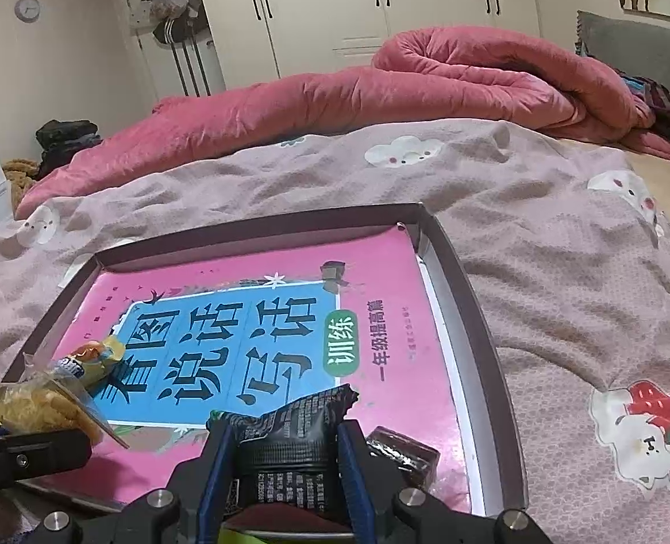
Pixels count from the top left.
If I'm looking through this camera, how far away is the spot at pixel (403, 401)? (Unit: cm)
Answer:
15.9
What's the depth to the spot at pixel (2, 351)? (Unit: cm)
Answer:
21.8
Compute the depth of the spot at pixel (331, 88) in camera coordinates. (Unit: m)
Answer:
0.614
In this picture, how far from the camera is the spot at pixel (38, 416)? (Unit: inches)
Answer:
4.2
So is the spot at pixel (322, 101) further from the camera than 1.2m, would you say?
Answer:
no
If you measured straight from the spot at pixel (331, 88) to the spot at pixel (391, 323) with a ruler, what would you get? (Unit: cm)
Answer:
56.4
